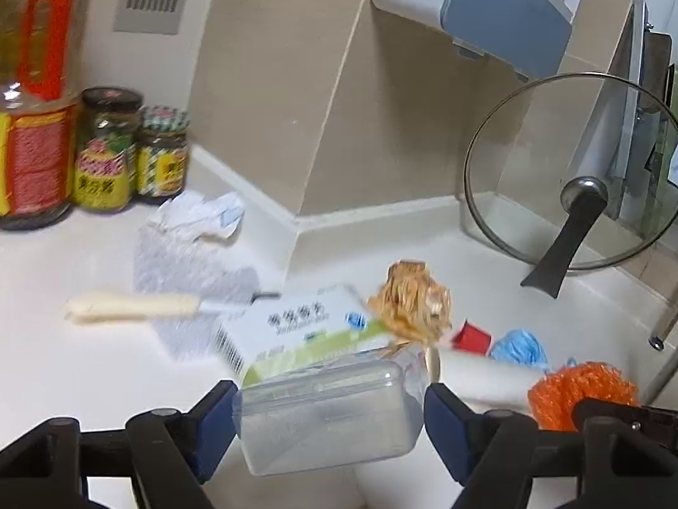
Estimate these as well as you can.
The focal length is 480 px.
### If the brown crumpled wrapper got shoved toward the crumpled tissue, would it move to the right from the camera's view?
no

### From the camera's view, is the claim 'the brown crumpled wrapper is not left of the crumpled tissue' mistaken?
no

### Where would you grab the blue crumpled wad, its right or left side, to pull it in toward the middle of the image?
left

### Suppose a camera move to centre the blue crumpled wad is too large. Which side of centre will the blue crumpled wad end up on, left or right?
left

